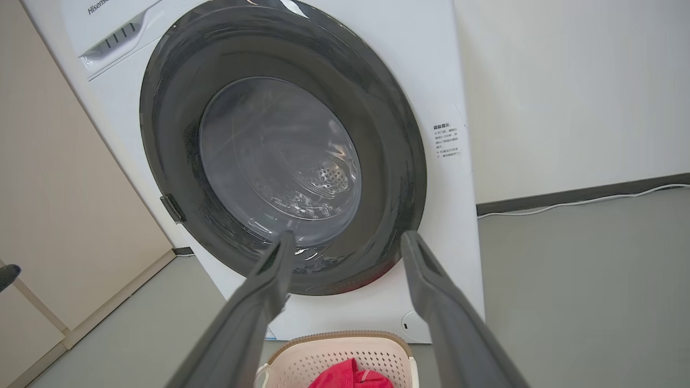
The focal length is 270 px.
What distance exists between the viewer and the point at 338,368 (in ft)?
1.72

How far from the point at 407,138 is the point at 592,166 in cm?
74.7

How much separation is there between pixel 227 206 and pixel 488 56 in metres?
0.73

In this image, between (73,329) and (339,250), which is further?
(73,329)

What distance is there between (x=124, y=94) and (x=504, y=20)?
2.756 feet

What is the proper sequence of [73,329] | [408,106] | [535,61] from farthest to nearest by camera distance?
1. [73,329]
2. [535,61]
3. [408,106]

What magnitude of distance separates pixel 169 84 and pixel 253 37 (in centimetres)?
16.4

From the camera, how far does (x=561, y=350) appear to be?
50.1 centimetres

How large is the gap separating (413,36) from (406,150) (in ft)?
0.46

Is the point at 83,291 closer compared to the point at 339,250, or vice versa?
the point at 339,250

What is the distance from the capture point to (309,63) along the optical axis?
0.33 metres

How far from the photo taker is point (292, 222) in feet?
1.74

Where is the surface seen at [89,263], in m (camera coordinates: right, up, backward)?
(-1.026, -0.273, -1.023)

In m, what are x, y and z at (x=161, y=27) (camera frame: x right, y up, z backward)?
(-0.278, 0.258, -0.388)

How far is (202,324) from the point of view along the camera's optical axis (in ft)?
2.93

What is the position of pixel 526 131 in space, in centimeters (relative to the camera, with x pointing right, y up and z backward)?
(51.7, 18.3, -72.9)

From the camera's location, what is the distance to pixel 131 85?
0.45m

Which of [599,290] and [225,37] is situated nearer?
[225,37]

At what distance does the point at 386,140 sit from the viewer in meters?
0.35

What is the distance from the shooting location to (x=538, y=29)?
2.007 ft

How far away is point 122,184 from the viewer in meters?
1.11

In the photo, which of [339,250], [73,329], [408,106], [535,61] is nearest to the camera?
[408,106]

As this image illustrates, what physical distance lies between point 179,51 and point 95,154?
1.00 meters
